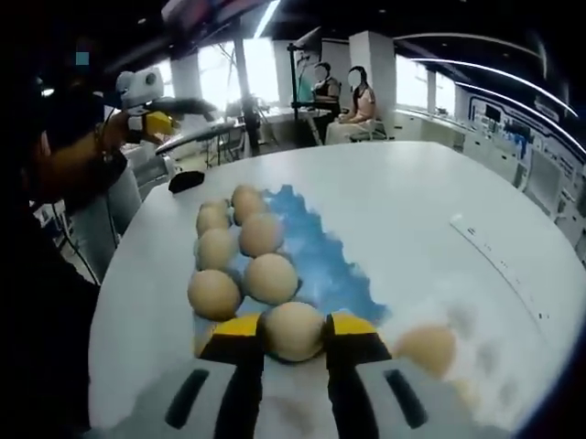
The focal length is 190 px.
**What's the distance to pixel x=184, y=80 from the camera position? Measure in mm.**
2723 millimeters

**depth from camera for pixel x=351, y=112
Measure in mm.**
2013 millimeters

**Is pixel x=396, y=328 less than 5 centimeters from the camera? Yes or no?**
no

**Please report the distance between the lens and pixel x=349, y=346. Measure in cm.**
6.9 centimeters

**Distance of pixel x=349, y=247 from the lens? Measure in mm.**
223 millimeters

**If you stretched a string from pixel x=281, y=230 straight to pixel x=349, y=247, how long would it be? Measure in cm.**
9.0 centimeters

